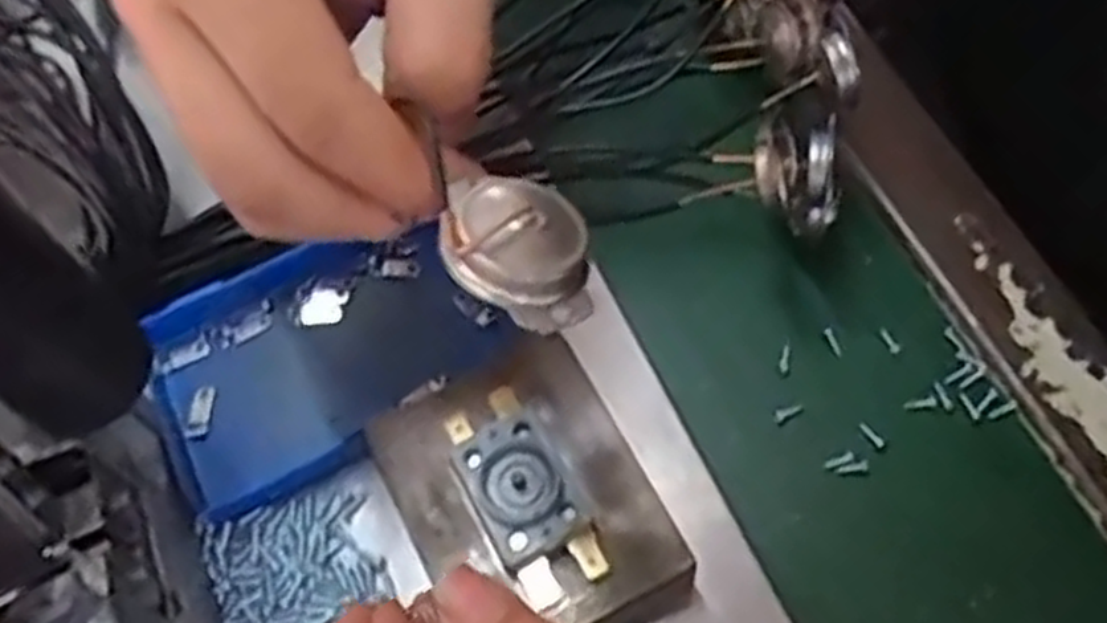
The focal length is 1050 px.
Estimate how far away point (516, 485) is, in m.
0.27
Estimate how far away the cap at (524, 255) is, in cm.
18.3
